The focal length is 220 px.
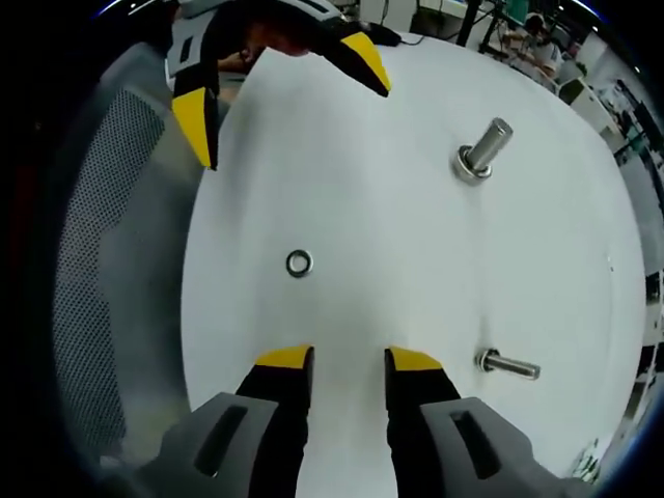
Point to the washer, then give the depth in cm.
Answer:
(299, 264), 15.0 cm

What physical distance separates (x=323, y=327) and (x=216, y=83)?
16.8 cm

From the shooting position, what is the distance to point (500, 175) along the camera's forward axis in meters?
0.168

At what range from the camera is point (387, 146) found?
173 millimetres

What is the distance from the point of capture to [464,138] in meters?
0.178

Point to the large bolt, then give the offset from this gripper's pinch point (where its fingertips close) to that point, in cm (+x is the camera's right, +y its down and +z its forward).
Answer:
(482, 150), offset (10.6, -14.1, 0.4)

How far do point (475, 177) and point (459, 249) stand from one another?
0.210 feet

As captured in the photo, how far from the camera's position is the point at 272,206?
0.161 metres

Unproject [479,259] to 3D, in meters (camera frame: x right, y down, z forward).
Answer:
(0.111, 0.005, 0.149)

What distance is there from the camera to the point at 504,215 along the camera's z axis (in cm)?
15.8

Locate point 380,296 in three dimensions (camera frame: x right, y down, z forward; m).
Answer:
(0.027, 0.028, 0.145)

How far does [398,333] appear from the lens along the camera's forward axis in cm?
13.8

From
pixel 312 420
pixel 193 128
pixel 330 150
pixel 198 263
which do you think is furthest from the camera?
pixel 330 150

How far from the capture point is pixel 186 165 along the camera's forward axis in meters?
0.175

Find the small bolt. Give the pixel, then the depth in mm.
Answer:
(506, 364), 101 mm

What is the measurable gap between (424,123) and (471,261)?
141mm

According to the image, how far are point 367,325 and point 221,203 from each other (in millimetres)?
150

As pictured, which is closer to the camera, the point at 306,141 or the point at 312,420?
the point at 312,420

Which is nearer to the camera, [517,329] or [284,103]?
[517,329]

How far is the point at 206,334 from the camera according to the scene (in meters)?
0.138
